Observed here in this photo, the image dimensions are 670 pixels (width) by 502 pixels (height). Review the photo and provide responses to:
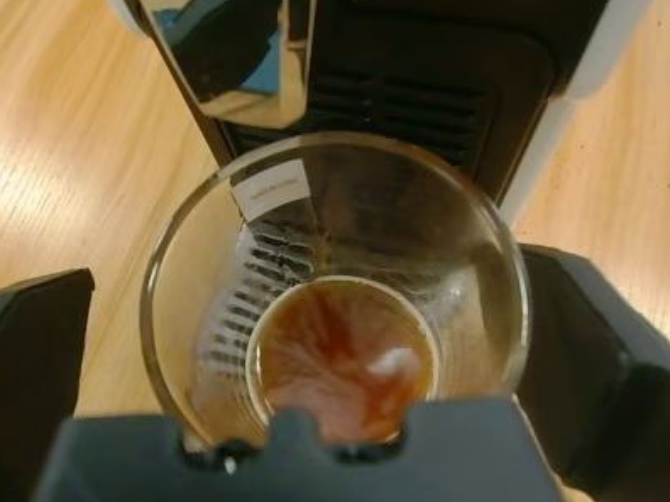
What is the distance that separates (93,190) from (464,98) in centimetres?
19.3

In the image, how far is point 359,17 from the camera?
0.10 metres

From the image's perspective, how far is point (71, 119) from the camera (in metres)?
0.26

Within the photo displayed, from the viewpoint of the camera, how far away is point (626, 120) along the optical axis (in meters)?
0.23

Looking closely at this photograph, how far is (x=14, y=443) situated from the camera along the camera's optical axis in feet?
0.25

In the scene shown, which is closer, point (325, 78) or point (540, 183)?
point (325, 78)

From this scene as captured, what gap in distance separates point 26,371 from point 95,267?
147mm

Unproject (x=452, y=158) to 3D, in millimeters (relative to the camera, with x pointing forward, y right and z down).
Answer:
(124, 27, -21)

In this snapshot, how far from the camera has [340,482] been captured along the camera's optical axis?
0.05 m

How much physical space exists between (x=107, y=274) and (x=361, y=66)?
162 millimetres

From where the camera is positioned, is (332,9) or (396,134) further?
(396,134)

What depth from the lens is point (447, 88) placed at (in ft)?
0.35

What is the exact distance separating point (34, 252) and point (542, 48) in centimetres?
22.3

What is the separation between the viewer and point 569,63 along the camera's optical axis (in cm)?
9.5

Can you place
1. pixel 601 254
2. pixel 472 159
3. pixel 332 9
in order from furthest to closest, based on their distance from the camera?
1. pixel 601 254
2. pixel 472 159
3. pixel 332 9

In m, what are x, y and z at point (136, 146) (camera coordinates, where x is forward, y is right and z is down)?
(0.247, -0.098, -0.052)

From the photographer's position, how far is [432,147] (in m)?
0.12

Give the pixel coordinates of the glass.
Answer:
(246,230)
